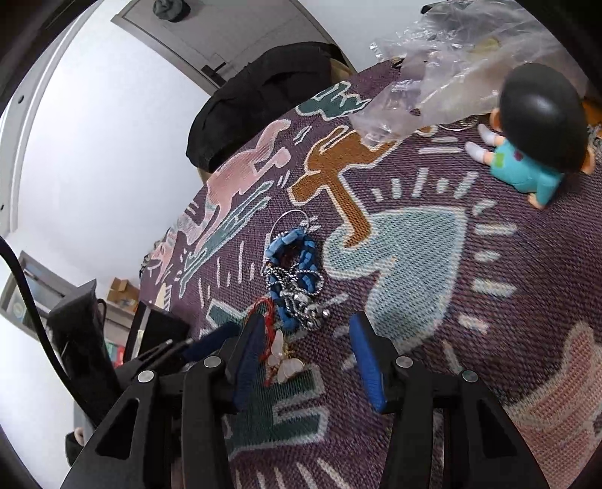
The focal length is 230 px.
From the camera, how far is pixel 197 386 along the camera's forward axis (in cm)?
6.2

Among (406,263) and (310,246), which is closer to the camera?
(406,263)

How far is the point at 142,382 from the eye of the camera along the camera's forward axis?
0.059 m

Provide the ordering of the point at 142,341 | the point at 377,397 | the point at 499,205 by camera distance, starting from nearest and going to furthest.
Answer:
the point at 377,397, the point at 499,205, the point at 142,341

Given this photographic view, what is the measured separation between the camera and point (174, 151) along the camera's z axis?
1345mm

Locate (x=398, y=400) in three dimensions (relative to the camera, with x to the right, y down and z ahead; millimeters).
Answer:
(33, 50, 66)

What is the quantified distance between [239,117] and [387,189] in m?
0.502

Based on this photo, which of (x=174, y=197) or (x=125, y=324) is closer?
(x=174, y=197)

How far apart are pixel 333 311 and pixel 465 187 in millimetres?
133

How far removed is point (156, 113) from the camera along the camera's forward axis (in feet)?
3.620

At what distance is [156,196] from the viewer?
5.020 ft

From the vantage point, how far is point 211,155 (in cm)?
51.3

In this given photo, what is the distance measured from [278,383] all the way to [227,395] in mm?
105

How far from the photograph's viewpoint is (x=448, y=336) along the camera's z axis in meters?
0.103

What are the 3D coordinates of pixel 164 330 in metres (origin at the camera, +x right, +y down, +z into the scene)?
(-0.178, 0.091, 0.247)

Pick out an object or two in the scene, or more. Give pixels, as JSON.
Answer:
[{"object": "small figurine", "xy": [534, 143]}]

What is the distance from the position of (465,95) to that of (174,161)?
1787 mm

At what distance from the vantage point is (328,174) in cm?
23.7
